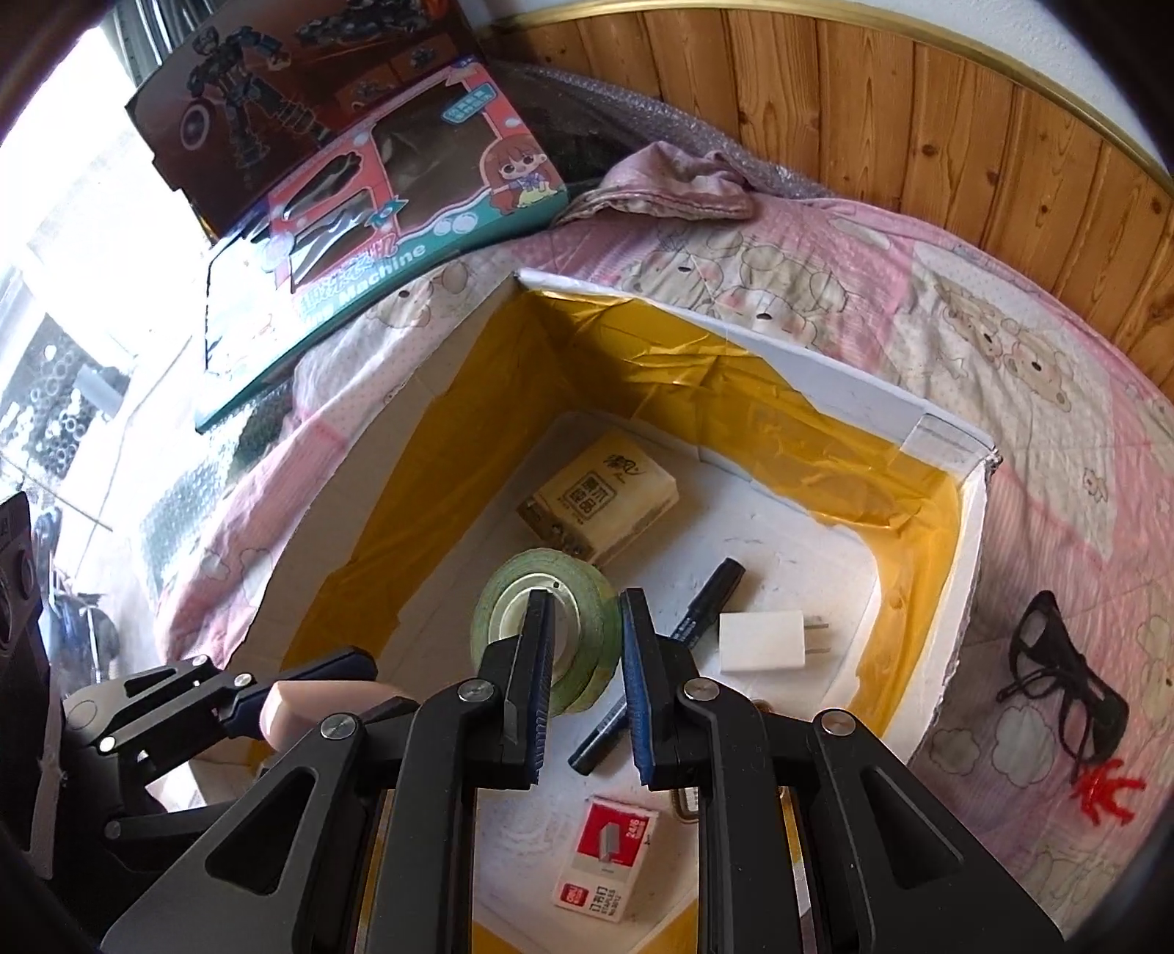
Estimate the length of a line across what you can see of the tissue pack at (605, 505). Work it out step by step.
Actual span ~ 5.7 cm
Endpoints: (568, 462), (633, 539)
Span in the image = sqrt((633 - 568)**2 + (539 - 462)**2) = 101 px
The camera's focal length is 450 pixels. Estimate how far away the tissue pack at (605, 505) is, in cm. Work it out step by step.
Distance from the camera = focal length * actual span / span in the image = 450 * 5.7 / 101 = 25.4 cm
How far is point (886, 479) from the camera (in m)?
0.164
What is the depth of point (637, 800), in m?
0.189
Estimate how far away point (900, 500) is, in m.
0.166
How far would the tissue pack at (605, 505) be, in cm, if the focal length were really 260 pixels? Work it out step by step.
Distance from the camera = focal length * actual span / span in the image = 260 * 5.7 / 101 = 14.7 cm
